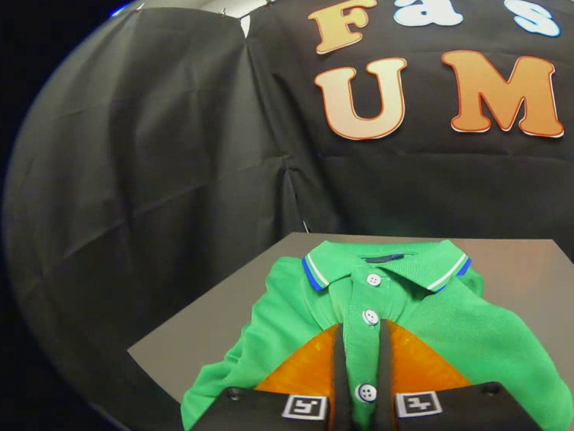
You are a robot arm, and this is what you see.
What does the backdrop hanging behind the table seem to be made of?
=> Black fabric
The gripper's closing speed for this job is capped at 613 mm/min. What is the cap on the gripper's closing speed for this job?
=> The closing speed is capped at 613 mm/min.
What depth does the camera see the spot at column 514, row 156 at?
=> 49cm
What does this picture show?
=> A green polo shirt with a blue and white trimmed collar lies on a grey table beneath a gripper with orange fingers, in front of a black backdrop with large letters on it.
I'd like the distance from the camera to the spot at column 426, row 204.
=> 74cm
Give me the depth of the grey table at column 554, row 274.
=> 14cm
